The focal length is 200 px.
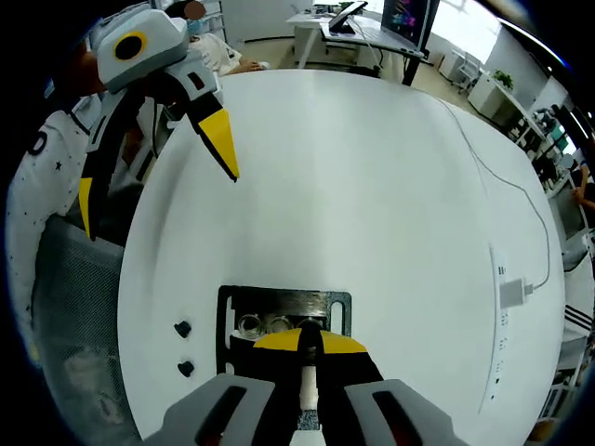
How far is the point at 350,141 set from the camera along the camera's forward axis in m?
0.268

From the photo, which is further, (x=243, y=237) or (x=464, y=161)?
(x=464, y=161)

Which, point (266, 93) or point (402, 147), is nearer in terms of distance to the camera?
point (402, 147)

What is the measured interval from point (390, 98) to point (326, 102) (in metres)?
0.159

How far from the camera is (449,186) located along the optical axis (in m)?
0.252

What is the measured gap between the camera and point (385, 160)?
0.850ft

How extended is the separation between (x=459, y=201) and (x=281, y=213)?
0.910 ft

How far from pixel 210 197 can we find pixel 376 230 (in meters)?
0.211

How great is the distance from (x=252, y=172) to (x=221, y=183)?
4.4cm

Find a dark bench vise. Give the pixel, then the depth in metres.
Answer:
(280, 305), 0.150 metres

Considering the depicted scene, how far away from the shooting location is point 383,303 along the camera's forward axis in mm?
194

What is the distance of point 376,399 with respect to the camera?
45mm

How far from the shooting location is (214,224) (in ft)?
0.713

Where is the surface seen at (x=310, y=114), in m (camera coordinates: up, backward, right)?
(0.205, -0.288, 0.008)

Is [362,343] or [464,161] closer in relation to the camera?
[362,343]

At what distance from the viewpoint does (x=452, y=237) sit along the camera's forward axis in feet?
0.730

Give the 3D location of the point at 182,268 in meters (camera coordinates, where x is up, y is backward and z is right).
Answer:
(-0.038, -0.198, -0.146)

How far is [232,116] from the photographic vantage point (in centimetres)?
28.7

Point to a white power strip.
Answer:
[502,326]
